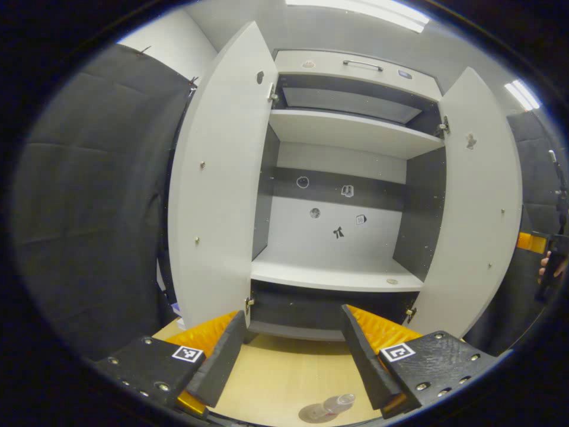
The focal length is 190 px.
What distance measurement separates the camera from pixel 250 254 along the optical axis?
44.8cm

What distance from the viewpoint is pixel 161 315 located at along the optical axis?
808 millimetres

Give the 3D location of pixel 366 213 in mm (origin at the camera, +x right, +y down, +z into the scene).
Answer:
(310, -2, 668)

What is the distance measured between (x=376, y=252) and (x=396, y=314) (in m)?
0.299

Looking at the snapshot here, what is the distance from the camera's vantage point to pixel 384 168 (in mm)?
633

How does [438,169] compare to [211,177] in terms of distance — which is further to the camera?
[438,169]

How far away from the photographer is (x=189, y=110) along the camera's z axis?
0.170 meters

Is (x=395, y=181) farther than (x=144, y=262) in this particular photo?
No

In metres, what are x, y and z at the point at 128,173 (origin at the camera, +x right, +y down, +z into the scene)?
(-0.760, -0.224, 0.669)

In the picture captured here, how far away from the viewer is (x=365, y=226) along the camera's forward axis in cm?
67.6

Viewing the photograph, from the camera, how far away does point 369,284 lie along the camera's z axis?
41.9 centimetres

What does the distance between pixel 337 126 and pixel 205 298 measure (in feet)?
1.795

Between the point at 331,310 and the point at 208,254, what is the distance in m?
0.528

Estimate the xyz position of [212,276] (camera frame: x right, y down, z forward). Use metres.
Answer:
(-0.113, 0.110, 0.265)

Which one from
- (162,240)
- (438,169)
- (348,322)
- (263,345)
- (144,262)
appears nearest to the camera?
(348,322)

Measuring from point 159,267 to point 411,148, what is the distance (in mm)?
1363

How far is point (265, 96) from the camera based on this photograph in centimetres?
36.7

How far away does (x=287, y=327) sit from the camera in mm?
469

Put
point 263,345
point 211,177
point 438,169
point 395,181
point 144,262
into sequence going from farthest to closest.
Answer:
point 144,262 > point 395,181 > point 263,345 > point 438,169 > point 211,177

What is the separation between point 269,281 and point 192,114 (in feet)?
1.372

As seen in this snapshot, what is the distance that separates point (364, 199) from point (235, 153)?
1.742 ft

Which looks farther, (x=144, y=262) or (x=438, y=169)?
(x=144, y=262)

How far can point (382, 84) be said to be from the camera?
1.230 feet
